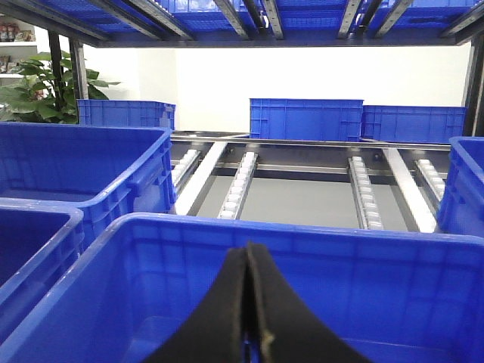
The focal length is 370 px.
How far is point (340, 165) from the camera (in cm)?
101.5
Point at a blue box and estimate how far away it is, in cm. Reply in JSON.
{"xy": [41, 237], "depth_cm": 47.3}
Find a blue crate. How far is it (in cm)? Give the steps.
Pixel: (328, 120)
Edge pixels: (250, 119), (360, 120)
Apparent size = sqrt((360 - 250)^2 + (120 - 119)^2) = 110 px
Physical size: about 38.5 cm
Distance = focal length * physical size / apparent size = 370 * 38.5 / 110 = 129.5 cm
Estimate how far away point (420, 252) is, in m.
0.394
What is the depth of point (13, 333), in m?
0.292
